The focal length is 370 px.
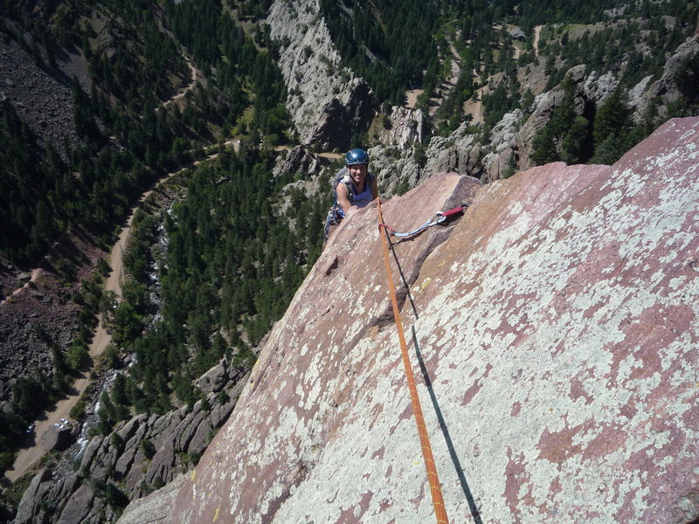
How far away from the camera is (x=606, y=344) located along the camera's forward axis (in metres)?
3.47

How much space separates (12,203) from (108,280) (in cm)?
2590

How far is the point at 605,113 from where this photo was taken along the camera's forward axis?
147 ft

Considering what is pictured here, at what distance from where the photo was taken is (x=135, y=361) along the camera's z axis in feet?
203

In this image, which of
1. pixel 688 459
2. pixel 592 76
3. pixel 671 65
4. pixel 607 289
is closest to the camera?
pixel 688 459

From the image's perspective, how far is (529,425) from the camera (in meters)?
3.59

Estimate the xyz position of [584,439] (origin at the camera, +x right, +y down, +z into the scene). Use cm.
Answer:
(199, 151, 315)

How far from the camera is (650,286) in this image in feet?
11.5

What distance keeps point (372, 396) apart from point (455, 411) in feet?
5.41

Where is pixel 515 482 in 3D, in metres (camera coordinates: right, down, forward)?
(1.52, 2.03, 3.42)

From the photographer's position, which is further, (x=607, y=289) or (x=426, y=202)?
(x=426, y=202)

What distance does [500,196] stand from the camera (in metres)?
6.58

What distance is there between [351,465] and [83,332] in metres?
74.4

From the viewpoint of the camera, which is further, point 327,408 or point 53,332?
point 53,332

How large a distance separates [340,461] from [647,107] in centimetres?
5906

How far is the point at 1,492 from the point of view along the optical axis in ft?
156

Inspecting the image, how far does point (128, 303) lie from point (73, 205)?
29.4m

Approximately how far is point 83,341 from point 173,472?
114ft

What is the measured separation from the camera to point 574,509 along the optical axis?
2.95 m

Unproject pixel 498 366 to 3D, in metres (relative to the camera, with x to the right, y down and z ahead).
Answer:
(1.70, 1.19, 4.25)

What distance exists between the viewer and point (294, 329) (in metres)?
9.62

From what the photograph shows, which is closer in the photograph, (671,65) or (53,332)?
(671,65)

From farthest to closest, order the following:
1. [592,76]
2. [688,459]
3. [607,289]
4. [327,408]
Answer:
[592,76]
[327,408]
[607,289]
[688,459]
